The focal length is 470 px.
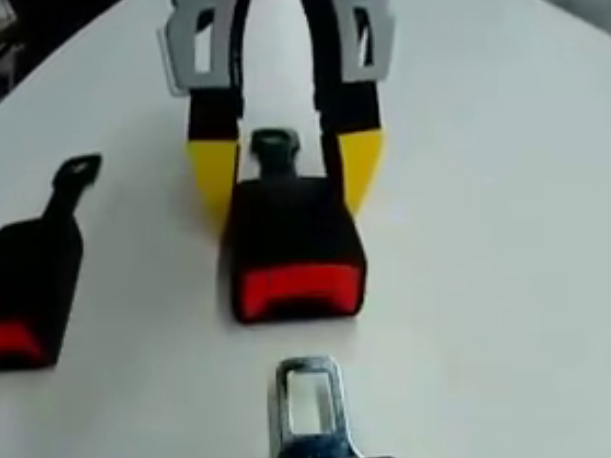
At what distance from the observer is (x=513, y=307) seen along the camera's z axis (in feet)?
0.65

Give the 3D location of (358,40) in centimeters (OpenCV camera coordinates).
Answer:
(2.2, -8.6, 19.7)

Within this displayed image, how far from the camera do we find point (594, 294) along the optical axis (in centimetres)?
21.0

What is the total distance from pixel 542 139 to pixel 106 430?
36.5 centimetres

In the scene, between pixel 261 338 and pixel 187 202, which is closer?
pixel 261 338

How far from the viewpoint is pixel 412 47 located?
500mm

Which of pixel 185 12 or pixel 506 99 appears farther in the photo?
pixel 506 99

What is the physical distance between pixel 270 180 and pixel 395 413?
119 millimetres

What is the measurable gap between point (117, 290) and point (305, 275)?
8.9 cm

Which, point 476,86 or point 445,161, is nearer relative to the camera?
point 445,161

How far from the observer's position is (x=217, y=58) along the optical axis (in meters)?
0.18

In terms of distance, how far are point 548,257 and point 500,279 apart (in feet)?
0.14

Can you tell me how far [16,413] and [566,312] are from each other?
0.25 meters

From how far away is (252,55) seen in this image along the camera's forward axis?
43.9cm

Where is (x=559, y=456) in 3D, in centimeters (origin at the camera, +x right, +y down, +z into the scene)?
(9.7, 8.1, 14.1)

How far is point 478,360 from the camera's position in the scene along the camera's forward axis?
0.572 feet

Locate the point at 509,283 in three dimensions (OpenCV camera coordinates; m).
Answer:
(0.099, 0.023, 0.210)

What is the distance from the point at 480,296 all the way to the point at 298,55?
12.88 inches

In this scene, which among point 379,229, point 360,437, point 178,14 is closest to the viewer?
point 360,437

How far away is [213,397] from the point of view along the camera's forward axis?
0.16m

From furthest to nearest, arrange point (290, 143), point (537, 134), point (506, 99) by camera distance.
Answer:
point (506, 99) > point (537, 134) > point (290, 143)

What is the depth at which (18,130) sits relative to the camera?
1.091ft

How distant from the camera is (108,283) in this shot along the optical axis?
199 millimetres
